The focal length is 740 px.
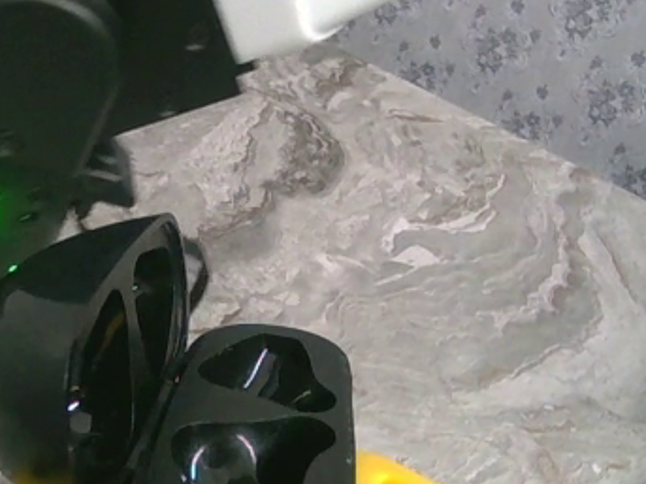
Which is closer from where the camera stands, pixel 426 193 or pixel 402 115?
pixel 426 193

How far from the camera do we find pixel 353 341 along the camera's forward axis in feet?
1.476

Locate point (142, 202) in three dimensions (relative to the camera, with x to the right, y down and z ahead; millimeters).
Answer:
(-121, -26, 483)

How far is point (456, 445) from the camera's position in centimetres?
41.7

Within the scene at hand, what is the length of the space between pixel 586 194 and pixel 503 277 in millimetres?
163

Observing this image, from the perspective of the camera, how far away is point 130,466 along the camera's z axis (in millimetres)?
71

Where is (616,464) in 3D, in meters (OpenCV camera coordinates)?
(0.164, 0.126, 0.443)

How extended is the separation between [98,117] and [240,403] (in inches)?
3.48

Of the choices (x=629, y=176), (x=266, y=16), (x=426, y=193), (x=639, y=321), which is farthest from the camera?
(x=629, y=176)

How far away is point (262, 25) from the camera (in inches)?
6.12

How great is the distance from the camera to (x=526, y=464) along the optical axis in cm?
42.3

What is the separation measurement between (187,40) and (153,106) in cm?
1.8

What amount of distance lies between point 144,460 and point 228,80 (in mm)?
107

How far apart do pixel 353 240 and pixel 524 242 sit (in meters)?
0.141

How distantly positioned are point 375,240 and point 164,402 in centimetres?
44.9

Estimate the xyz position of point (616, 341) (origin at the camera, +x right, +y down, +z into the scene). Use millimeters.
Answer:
(194, 66, 523)

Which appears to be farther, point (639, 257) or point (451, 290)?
point (639, 257)

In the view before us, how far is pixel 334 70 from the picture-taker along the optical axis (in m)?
0.691

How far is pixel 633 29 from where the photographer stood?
685mm

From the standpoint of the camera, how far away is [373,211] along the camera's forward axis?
550 millimetres

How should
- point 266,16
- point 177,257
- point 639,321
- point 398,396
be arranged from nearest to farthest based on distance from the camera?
point 177,257 < point 266,16 < point 398,396 < point 639,321

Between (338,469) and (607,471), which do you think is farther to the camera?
(607,471)

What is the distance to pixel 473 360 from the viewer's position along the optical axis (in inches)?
18.50
